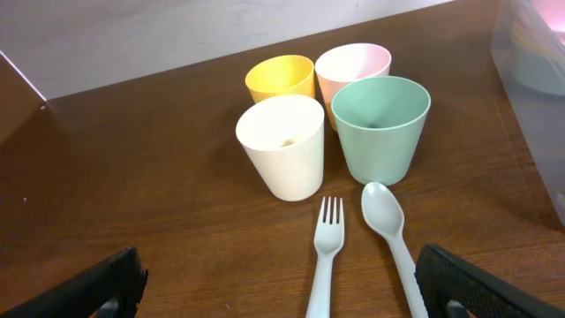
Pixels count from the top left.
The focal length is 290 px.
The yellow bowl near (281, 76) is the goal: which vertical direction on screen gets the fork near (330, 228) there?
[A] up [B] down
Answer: A
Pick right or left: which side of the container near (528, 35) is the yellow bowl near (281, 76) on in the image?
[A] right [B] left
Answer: B
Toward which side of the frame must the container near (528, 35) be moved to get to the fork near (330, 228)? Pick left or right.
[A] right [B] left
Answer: B
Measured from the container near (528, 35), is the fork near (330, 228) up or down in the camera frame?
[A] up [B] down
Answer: B
